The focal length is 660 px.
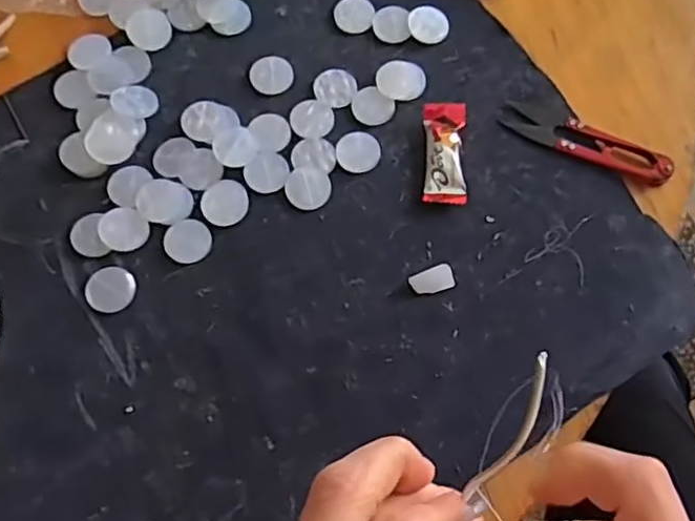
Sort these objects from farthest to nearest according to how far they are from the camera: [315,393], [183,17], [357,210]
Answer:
1. [183,17]
2. [357,210]
3. [315,393]

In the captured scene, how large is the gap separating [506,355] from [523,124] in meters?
0.143

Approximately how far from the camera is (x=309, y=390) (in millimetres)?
350

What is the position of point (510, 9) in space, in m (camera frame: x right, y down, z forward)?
(0.108, -0.159, 0.430)

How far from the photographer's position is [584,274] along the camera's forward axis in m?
0.354

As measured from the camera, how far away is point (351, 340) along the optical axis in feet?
1.168

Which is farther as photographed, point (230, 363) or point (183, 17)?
point (183, 17)

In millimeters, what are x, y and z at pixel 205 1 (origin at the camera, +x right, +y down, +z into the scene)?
(-82, -158, 450)

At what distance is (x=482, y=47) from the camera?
0.419m

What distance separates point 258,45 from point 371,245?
0.500 feet

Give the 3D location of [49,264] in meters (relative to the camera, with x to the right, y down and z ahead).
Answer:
(-0.159, 0.005, 0.400)

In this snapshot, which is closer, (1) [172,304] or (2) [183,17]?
(1) [172,304]

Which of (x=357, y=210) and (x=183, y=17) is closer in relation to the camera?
(x=357, y=210)

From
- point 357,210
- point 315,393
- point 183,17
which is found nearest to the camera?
point 315,393

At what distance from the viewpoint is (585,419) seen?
325 mm

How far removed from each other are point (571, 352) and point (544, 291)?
3.7 cm

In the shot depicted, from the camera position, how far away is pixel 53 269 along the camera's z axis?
1.306 feet

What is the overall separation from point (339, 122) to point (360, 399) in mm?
167

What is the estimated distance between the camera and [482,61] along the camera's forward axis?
415 mm

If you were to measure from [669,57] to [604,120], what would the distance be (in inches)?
2.54

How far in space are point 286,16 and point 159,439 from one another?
268mm

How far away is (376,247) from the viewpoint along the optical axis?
0.377 metres

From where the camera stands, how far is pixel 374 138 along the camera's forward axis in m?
0.403
